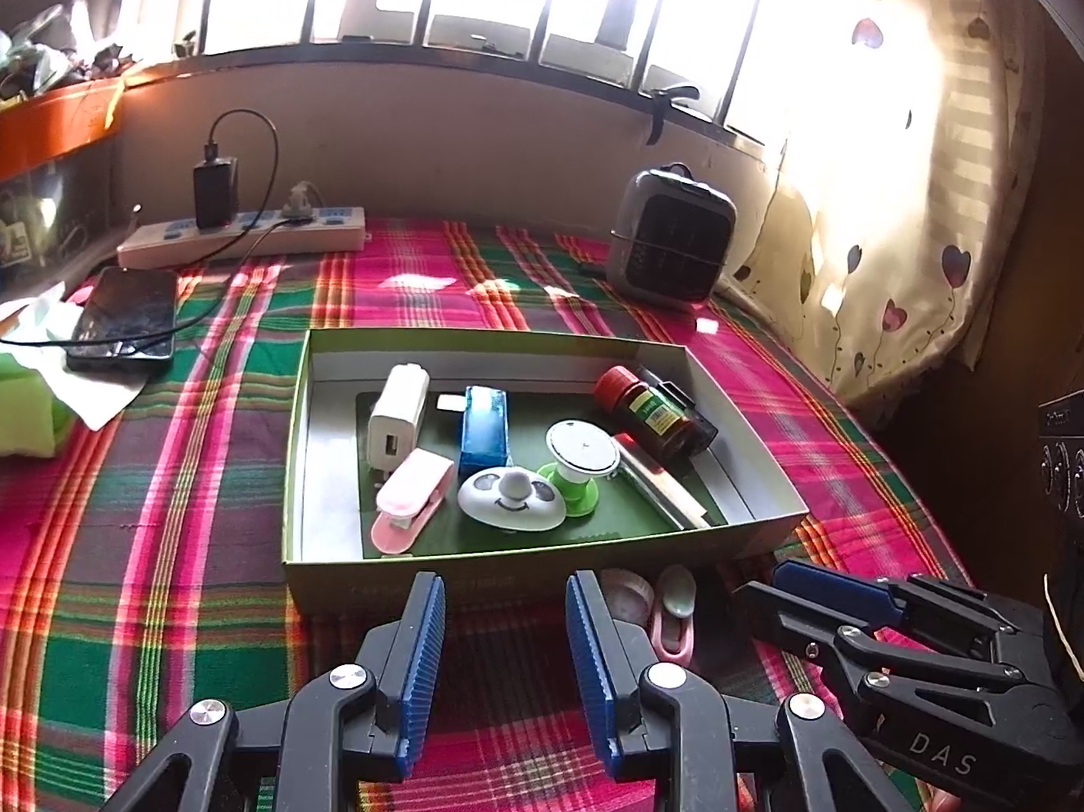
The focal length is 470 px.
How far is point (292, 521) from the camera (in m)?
0.159
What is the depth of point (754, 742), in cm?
6.2
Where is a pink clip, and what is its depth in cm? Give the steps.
Pixel: (418, 487)
Edges: (375, 546), (439, 456)
Apparent size = sqrt((439 - 375)^2 + (546 - 456)^2) = 110 px
Physical size: about 4.7 cm
Distance from the camera = focal length * physical size / apparent size = 470 * 4.7 / 110 = 20.1 cm
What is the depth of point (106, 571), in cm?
14.8
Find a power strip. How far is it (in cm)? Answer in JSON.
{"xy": [338, 230], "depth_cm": 38.6}
